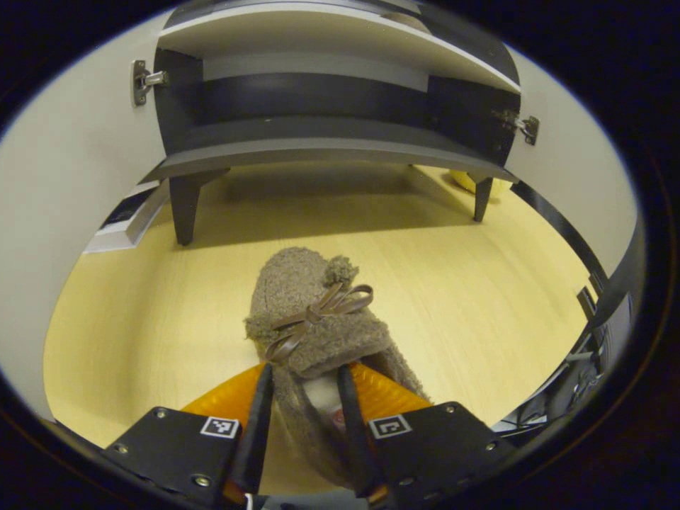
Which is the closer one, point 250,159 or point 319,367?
point 319,367

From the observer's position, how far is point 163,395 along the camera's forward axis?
0.348 feet

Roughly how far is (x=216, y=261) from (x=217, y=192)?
173 millimetres

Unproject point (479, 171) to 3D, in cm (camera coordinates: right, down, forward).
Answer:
(18.3, -11.6, 22.7)

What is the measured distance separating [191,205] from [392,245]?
9.48 inches

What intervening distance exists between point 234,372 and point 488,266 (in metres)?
0.34

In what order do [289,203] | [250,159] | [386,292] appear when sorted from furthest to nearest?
1. [289,203]
2. [386,292]
3. [250,159]

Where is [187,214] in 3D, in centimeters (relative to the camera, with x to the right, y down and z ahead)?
(-16.3, -5.1, 20.1)

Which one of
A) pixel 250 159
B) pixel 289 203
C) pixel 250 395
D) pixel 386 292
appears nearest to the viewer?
pixel 250 395

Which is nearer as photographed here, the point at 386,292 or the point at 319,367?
the point at 319,367

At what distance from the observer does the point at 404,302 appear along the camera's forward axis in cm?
21.9

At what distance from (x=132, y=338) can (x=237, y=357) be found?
0.12 metres

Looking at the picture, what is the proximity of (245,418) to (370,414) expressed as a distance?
53 mm

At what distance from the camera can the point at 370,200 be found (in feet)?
1.14

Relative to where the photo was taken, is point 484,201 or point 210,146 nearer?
point 210,146

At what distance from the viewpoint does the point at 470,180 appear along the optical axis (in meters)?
0.42

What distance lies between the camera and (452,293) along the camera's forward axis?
0.23 metres

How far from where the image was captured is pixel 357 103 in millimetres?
359

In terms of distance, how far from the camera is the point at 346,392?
9.6cm

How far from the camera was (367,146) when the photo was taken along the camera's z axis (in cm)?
19.2

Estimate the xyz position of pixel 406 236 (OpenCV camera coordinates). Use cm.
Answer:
(9.0, -2.8, 29.5)

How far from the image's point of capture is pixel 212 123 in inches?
11.17

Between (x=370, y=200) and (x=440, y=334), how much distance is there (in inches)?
9.60
